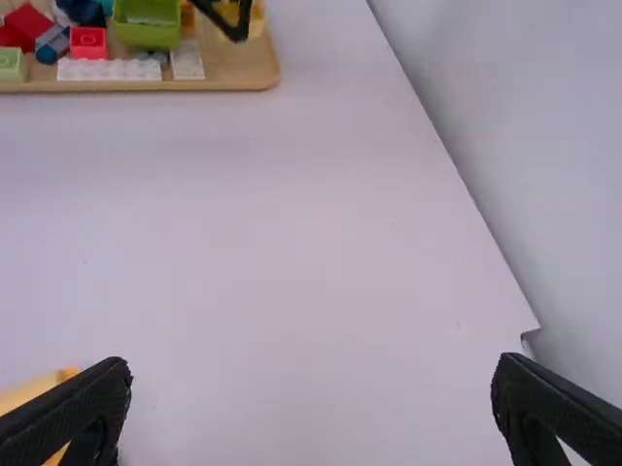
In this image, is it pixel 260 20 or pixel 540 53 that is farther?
pixel 260 20

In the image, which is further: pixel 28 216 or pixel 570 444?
pixel 28 216

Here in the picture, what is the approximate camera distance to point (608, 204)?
1.045 ft

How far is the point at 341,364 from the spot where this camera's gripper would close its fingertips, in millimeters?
221

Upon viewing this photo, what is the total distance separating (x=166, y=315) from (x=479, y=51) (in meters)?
0.43

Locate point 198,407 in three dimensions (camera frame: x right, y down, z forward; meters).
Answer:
(-0.080, 0.120, 0.267)

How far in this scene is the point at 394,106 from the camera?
1.569 ft

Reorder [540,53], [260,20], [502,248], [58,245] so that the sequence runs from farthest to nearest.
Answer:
[260,20]
[502,248]
[540,53]
[58,245]

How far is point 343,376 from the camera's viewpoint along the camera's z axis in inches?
11.80

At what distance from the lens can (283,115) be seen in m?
0.43

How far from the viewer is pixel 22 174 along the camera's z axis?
0.32m

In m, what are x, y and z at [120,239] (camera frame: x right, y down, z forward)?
(-0.159, 0.002, 0.314)

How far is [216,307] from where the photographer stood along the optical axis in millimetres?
304

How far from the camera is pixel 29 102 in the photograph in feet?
1.18

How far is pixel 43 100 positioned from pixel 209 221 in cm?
20.7

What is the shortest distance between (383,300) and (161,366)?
189 mm

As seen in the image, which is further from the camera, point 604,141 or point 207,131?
point 207,131

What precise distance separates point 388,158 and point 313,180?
0.324 feet

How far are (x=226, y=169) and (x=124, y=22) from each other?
195mm

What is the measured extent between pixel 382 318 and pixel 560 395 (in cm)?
26.5

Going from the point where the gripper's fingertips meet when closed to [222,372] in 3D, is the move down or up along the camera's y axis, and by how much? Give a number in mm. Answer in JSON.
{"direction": "down", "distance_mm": 65}

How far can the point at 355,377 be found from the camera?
301 mm

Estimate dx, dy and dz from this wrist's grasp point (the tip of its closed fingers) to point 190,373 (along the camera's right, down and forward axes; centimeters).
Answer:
(-8.9, 6.4, 18.1)

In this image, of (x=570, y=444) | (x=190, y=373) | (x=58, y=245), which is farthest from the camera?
(x=58, y=245)

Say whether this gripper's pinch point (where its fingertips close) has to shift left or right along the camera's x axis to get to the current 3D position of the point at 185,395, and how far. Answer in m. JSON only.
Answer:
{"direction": "left", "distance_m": 0.091}

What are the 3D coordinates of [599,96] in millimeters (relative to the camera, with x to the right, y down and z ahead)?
(240, -118, 316)

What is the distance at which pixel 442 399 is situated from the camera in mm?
308
